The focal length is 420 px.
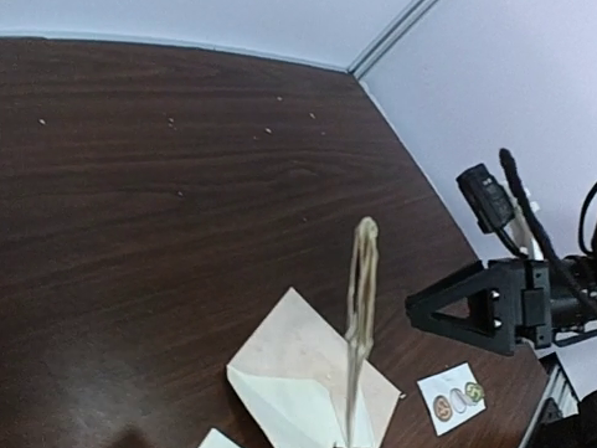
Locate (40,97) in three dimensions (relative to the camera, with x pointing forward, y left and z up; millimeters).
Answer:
(350, 256, 126)

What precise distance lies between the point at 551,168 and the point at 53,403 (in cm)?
75.0

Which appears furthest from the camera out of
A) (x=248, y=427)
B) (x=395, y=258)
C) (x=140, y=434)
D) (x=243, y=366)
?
(x=395, y=258)

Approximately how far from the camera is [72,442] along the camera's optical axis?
0.220 metres

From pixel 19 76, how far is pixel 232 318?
1.065 ft

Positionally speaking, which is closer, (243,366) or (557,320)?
(557,320)

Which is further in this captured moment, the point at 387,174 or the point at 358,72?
the point at 358,72

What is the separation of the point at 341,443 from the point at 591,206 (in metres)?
0.570

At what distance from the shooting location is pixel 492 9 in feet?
2.136

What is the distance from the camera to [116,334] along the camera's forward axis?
11.10 inches

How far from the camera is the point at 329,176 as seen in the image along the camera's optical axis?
55.2 cm

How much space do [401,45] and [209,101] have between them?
484 mm

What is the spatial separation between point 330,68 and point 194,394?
64.7 centimetres

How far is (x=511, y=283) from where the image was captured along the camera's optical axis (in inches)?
10.07

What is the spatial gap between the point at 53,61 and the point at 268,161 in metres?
0.279

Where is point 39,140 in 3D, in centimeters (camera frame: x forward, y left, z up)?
(32.7, 23.5, 7.7)

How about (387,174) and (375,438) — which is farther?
(387,174)

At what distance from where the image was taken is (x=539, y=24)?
59.8 cm

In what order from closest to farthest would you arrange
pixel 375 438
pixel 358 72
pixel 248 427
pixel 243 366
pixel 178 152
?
pixel 248 427, pixel 243 366, pixel 375 438, pixel 178 152, pixel 358 72

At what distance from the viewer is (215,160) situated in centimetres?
44.4

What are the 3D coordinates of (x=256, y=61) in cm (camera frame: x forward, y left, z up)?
(61.4, 6.9, 25.1)

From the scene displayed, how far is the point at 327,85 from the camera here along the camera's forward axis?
2.321 ft

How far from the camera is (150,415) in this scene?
0.860ft
